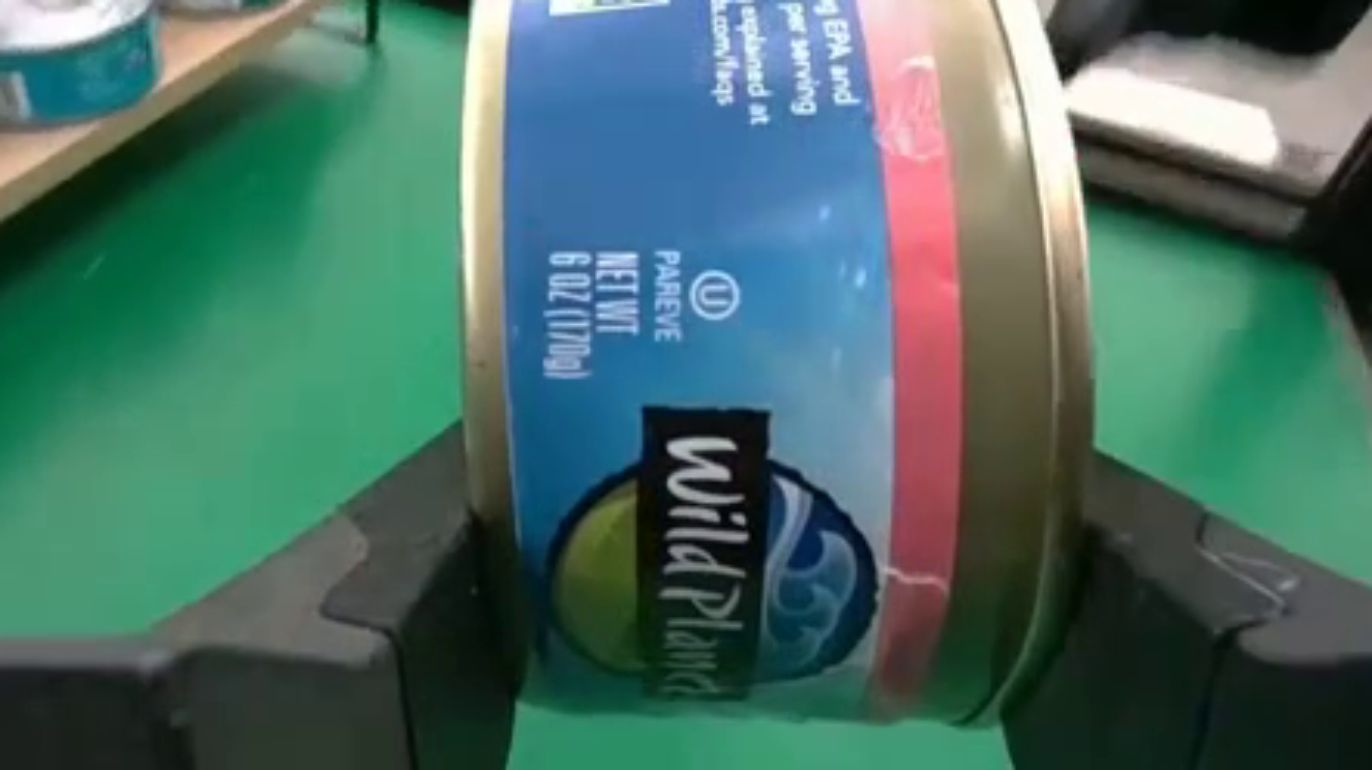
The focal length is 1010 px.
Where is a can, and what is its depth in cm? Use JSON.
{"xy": [771, 318], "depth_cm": 6.8}
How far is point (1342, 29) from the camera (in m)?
0.190
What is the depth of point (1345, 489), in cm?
37.7
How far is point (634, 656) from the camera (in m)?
0.076
